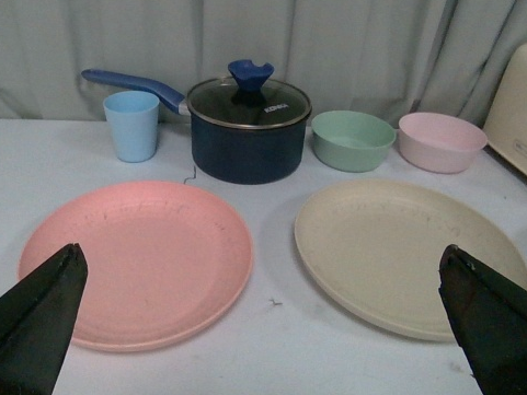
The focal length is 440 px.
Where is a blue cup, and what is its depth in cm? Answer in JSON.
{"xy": [129, 111], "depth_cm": 63.5}
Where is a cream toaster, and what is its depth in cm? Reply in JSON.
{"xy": [524, 127], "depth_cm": 59.6}
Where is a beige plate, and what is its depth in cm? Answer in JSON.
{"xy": [373, 236], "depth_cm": 48.7}
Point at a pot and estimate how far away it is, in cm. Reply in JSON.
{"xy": [231, 106], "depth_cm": 57.2}
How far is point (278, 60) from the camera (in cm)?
65.3
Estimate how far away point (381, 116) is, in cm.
71.4
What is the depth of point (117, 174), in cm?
59.7
